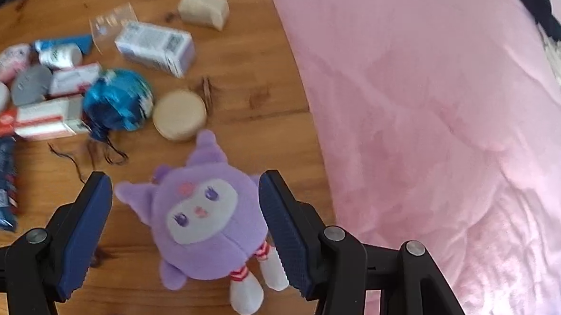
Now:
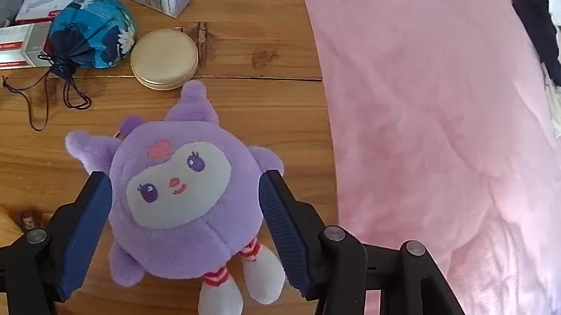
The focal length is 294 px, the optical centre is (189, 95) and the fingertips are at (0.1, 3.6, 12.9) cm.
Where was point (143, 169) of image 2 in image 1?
[175, 204]
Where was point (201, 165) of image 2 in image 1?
[215, 195]
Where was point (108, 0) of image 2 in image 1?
[126, 73]
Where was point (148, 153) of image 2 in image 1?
[177, 192]
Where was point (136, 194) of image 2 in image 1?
[173, 222]
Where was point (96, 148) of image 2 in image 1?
[139, 193]
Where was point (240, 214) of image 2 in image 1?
[249, 227]
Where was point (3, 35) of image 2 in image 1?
[43, 110]
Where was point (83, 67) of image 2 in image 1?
[116, 130]
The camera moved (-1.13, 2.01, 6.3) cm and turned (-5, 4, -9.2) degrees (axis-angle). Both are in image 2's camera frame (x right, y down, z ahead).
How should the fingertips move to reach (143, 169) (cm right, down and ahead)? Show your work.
Same point in image 1: (175, 204)
Lens distortion: small
With the camera's turn undone = (175, 204) rotated by (5, -4, 9.2) degrees = (140, 171)
Shift in x = 140 − 143 = -3 px, too small to triangulate
Depth ≈ 14.5 cm
Right of the camera ≈ -2.4 cm
Down from the camera ≈ 3.8 cm
Offset = (right, down, depth) − fingertips = (-2.4, 3.8, 14.5) − (0.1, 3.6, 12.9) = (-2.5, 0.2, 1.6) cm
Between the fingers? no
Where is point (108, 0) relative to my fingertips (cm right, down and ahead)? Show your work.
Same point in image 1: (126, 73)
Lens distortion: too large to triangulate
Depth ≈ 23.8 cm
Right of the camera ≈ -7.1 cm
Down from the camera ≈ -8.3 cm
Offset = (right, down, depth) − fingertips = (-7.1, -8.3, 23.8) − (0.1, 3.6, 12.9) = (-7.2, -11.9, 10.9) cm
Between the fingers? no
